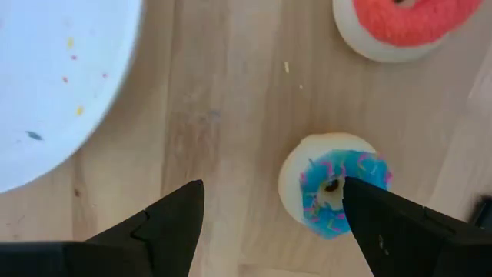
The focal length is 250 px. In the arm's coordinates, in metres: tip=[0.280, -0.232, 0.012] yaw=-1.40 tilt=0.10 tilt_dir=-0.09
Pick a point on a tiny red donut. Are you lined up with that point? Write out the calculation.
Tiny red donut: at (408, 22)
Going straight down, the gripper lands at: (264, 161)
Gap right in the image: about 0.055 m
Gap up in the image: about 0.067 m
Image right, in the arm's axes = (cos(yaw), sin(yaw)) = (cos(-1.40), sin(-1.40)) = (0.170, -0.985)
Image up, in the arm's axes = (-sin(yaw), cos(yaw)) = (0.985, 0.170)
Move = gap right * image right + gap up * image up = 0.055 * (0.170, -0.985) + 0.067 * (0.985, 0.170) = (0.075, -0.043) m
Target = tip + move = (0.280, -0.232) + (0.075, -0.043) = (0.355, -0.275) m
Length of the move = sqrt(0.075^2 + (-0.043)^2) = 0.086 m
Lined up (within 0.02 m)? 0.086 >= 0.02, so no
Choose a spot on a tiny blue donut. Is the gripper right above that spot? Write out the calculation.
Tiny blue donut: at (330, 191)
Going straight down, the gripper lands at: (264, 161)
Gap right in the image: about 0.028 m
Gap up in the image: about -0.006 m
Image right, in the arm's axes = (cos(yaw), sin(yaw)) = (cos(-1.40), sin(-1.40)) = (0.170, -0.985)
Image up, in the arm's axes = (-sin(yaw), cos(yaw)) = (0.985, 0.170)
Move = gap right * image right + gap up * image up = 0.028 * (0.170, -0.985) + (-0.006) * (0.985, 0.170) = (-0.001, -0.029) m
Target = tip + move = (0.280, -0.232) + (-0.001, -0.029) = (0.279, -0.261) m
Length of the move = sqrt((-0.001)^2 + (-0.029)^2) = 0.029 m
Lined up (within 0.02 m)? 0.029 >= 0.02, so no
